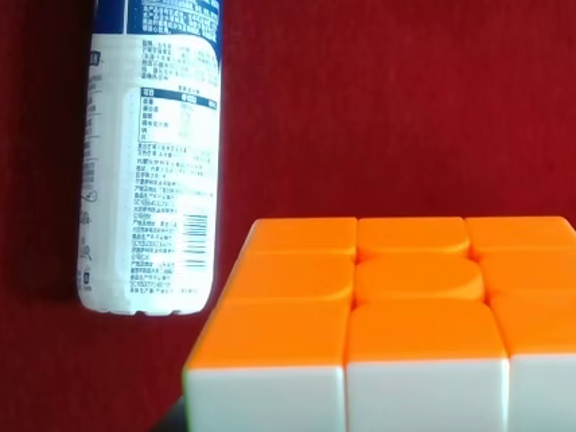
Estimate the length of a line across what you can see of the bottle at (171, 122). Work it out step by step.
True size ≈ 4.8 cm
Edges: (86, 118), (219, 125)
Apparent size = √((219 - 86)² + (125 - 118)²) = 133 px
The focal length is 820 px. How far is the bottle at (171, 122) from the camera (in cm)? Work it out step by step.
Depth = focal length · true size / apparent size = 820 · 4.8 / 133 = 29.6 cm
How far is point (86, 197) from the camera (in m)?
0.309
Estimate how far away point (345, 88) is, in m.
0.428
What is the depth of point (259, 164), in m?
0.393
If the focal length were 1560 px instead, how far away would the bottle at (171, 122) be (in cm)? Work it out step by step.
Depth = focal length · true size / apparent size = 1560 · 4.8 / 133 = 56.3 cm
